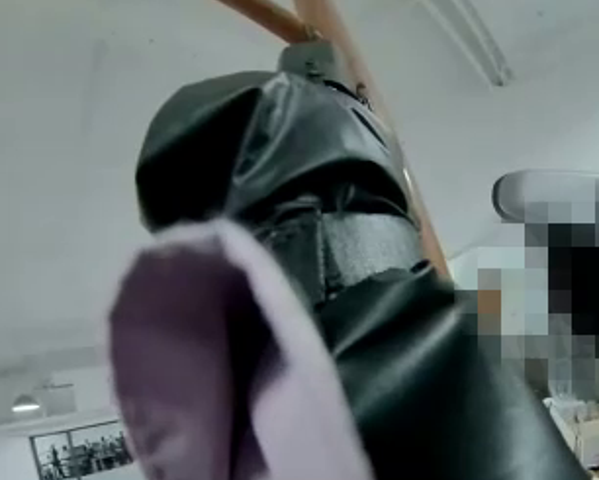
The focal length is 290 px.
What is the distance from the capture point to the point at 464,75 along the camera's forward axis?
8.011 feet

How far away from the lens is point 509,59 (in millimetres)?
2112

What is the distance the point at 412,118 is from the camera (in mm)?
2950

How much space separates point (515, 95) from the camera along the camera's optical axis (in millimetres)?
2229

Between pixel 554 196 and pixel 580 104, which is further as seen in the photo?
pixel 580 104

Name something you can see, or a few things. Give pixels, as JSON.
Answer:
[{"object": "umbrella", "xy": [439, 410]}]

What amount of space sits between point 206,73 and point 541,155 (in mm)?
2738

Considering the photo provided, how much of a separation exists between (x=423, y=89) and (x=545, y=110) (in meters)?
1.12

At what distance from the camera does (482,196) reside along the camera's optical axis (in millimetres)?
2397

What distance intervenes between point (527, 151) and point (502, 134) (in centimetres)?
30.4

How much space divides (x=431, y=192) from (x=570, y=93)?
62.86 inches

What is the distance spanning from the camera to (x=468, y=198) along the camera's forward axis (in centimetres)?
250.0

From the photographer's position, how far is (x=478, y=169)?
2.45m

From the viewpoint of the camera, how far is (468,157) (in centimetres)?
253.9

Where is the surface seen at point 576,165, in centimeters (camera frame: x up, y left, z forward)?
(77.4, -212.2, 176.2)

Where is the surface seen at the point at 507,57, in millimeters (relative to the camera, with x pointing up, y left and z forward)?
(1732, -1627, 2097)
